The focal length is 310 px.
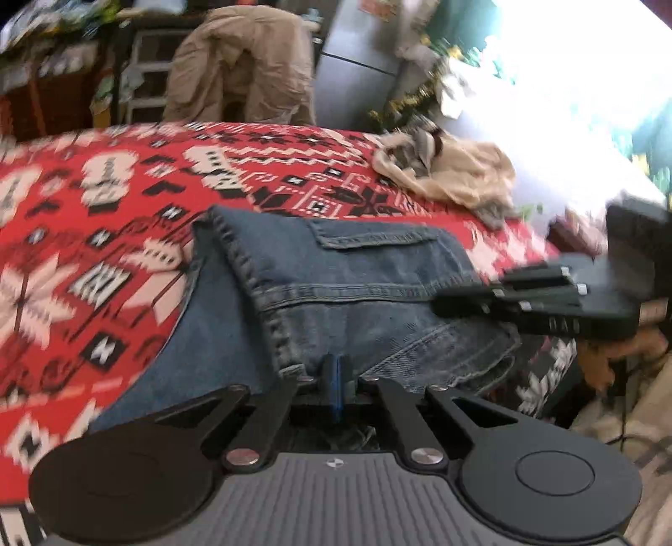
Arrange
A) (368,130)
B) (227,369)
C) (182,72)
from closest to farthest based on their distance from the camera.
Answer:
(227,369) < (182,72) < (368,130)

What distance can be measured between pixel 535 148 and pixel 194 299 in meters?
1.339

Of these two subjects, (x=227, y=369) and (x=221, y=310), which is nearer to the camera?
(x=227, y=369)

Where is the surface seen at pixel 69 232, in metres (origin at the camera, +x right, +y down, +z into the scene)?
(-0.217, -0.050, 0.182)

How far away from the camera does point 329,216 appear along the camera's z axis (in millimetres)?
310

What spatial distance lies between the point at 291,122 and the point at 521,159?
944mm

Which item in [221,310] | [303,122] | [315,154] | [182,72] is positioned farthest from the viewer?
[303,122]

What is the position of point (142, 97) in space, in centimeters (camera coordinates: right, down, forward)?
(-103.9, -105.0, 119.6)

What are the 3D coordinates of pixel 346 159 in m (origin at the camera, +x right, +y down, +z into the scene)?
(0.017, -0.203, 0.448)

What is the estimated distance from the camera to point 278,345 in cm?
15.3

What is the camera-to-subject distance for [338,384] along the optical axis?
0.367 feet

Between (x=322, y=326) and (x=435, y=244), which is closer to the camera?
(x=322, y=326)

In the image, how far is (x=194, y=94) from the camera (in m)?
0.808

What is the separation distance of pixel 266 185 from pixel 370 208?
0.121 metres

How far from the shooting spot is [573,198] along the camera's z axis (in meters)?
0.898

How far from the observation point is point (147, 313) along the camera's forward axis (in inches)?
6.55

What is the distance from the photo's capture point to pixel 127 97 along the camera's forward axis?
1.015 metres

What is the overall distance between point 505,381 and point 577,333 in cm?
8.3

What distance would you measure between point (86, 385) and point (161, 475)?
12.2 centimetres

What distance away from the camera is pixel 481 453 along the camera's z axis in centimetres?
5.8

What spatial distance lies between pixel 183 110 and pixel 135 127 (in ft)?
2.160

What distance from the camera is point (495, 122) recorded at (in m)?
1.102

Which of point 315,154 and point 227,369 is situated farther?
point 315,154
